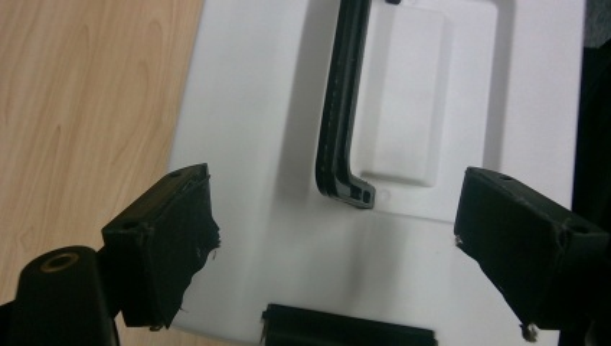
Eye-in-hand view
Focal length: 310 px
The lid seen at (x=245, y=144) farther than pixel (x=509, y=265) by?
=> Approximately 2.3 inches.
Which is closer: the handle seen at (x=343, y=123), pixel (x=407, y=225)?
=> The handle seen at (x=343, y=123).
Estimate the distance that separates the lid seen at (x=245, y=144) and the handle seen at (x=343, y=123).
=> Approximately 2.0 inches.
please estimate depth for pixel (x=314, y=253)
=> Approximately 5.1 inches.
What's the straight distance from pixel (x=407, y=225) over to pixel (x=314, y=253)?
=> Approximately 1.6 inches.
